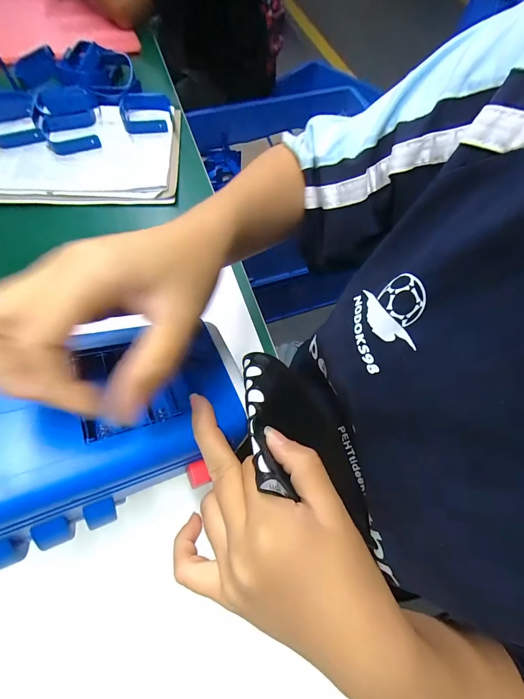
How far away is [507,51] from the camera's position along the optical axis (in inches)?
6.14

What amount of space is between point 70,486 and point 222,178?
2.929ft

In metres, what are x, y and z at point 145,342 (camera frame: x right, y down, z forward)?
(-0.050, -0.003, 0.128)

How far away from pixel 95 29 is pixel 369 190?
0.81 m

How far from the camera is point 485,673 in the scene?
0.17m

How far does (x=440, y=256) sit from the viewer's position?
0.18 m

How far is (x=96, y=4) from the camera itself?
2.096 ft

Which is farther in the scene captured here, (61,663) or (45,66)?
(45,66)

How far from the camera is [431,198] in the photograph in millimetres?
186

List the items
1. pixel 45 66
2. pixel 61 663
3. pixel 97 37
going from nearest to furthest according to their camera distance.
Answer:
pixel 61 663, pixel 45 66, pixel 97 37

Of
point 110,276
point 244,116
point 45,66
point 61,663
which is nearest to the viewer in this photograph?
point 110,276

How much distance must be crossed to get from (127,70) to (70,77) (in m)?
0.11

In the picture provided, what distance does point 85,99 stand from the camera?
492 mm

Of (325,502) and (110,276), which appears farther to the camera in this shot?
(325,502)

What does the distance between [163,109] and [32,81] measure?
0.788 ft

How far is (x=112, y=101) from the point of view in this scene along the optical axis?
52.7 cm

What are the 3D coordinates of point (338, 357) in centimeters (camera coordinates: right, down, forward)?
(6.4, 0.7, 24.9)

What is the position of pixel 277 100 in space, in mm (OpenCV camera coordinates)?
(46, -756, 906)

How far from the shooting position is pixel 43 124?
48.4 centimetres

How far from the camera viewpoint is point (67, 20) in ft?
2.06

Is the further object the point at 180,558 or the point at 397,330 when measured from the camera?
the point at 397,330

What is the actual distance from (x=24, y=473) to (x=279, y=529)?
12.0 cm
